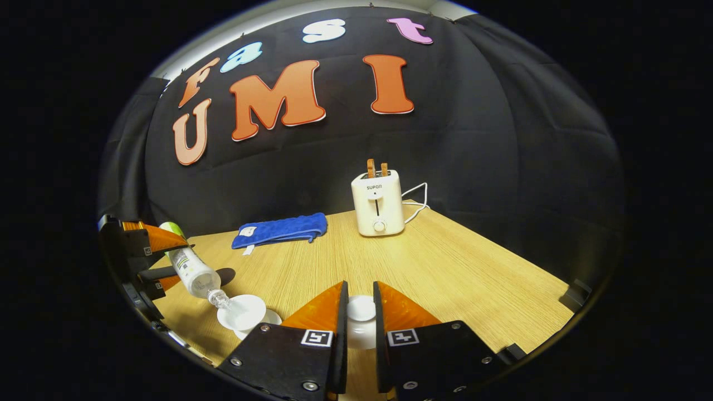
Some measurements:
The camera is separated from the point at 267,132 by 0.546 m.
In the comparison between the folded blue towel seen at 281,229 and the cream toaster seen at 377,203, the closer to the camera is the cream toaster.
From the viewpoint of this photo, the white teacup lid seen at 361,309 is 0.114 m away.
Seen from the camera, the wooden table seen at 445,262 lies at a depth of 0.300 m.
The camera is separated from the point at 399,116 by 0.585 m.
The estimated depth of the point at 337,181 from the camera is 0.669 m.
